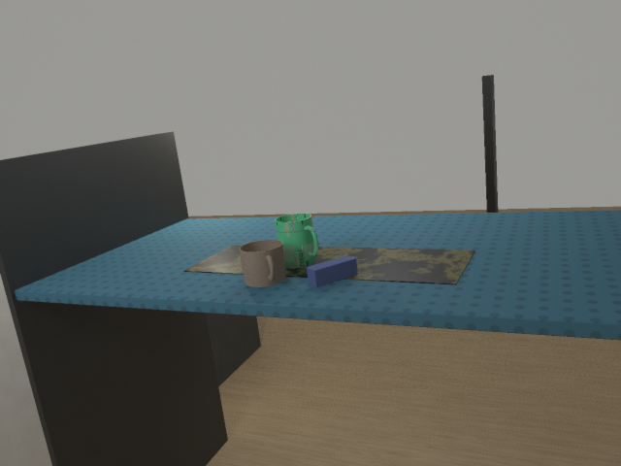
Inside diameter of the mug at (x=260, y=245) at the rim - 90 millimeters
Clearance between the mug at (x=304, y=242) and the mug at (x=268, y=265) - 34 millimeters
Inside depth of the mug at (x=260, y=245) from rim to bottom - 76 millimeters
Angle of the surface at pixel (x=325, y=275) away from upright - 0 deg
